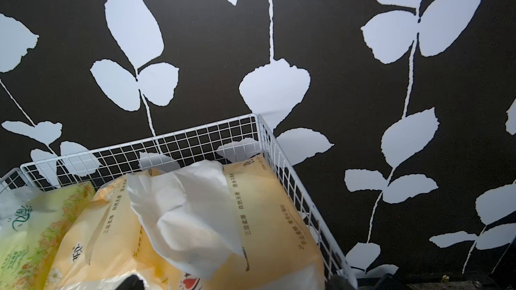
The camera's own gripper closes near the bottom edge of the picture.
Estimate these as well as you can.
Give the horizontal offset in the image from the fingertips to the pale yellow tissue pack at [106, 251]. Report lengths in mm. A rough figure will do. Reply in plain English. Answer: The side-to-side move that centers the gripper on the pale yellow tissue pack at [106, 251] is 89 mm to the left.
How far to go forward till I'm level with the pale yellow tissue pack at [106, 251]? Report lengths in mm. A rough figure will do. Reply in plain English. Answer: The remaining forward travel before the fingers are even with the pale yellow tissue pack at [106, 251] is 54 mm.
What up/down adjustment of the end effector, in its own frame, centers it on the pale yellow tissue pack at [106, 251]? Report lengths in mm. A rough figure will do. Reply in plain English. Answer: The TCP, moving up or down in the gripper frame to center on the pale yellow tissue pack at [106, 251], needs to go 44 mm down.
